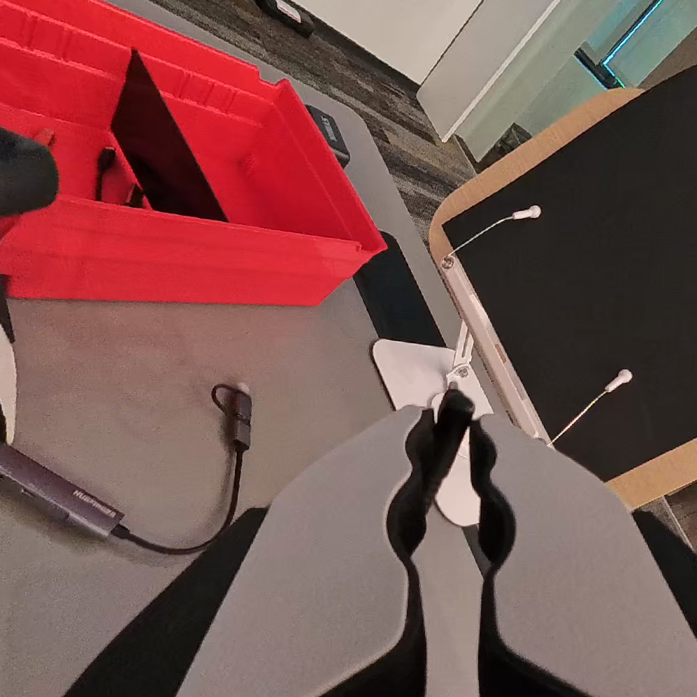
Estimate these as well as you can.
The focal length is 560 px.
[request] the camera and the red bin at (x=138, y=183) less than 40 centimeters apart? Reply YES or NO.
[reply] NO
[request] How much farther from the viewer is the surface at (x=593, y=17) than the surface at (x=393, y=375)?
[reply] 266.3 centimeters
[request] What's the range from the camera to the surface at (x=99, y=84)?
[reply] 56.2 centimeters
[request] Give me the depth of the surface at (x=458, y=504).
[reply] 53.9 centimeters
[request] Verify: the surface at (x=559, y=602) has smaller depth from the camera than the surface at (x=80, y=98). Reply YES or NO.
[reply] YES
[request] depth of the surface at (x=477, y=226)
[reply] 53.7 centimeters
[request] Work out how far the surface at (x=80, y=98) is from the red bin at (x=138, y=183).
[reply] 7.2 centimeters
